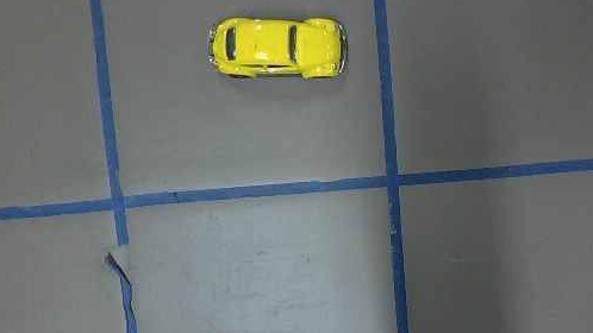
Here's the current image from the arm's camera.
Query: Ignore everything else; how wide is the car near column 278, row 49? Tell me briefly.
Result: About 43 mm.
